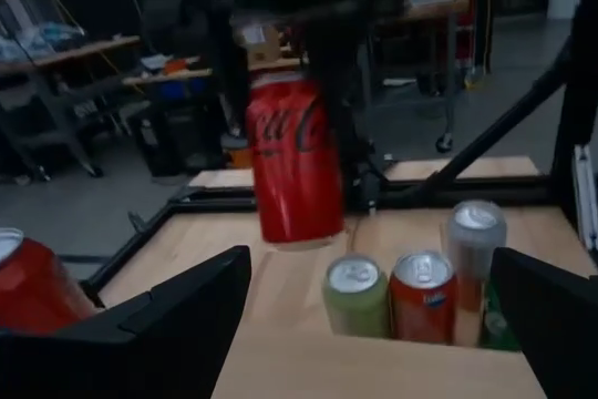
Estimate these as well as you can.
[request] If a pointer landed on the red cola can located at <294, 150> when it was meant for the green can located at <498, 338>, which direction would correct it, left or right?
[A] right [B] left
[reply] A
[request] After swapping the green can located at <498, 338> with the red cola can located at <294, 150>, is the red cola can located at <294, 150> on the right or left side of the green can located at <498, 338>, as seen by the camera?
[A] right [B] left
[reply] A
